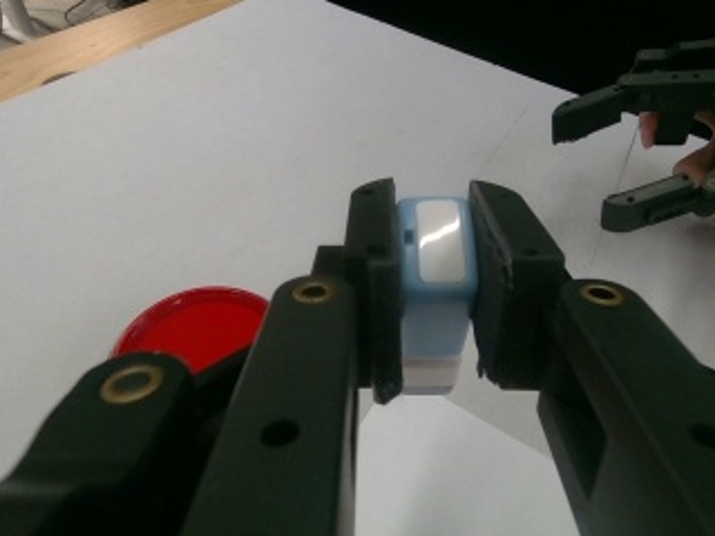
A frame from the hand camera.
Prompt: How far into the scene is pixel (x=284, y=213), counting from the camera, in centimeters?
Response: It's roughly 30 centimeters from the lens.

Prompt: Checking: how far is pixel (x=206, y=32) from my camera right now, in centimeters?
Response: Looks like 43 centimeters.

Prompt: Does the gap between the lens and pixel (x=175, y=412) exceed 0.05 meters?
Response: Yes

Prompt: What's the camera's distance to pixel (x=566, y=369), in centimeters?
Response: Depth: 8 centimeters.

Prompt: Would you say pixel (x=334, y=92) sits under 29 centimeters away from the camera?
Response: No

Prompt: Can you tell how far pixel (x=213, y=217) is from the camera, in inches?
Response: I'd say 11 inches.

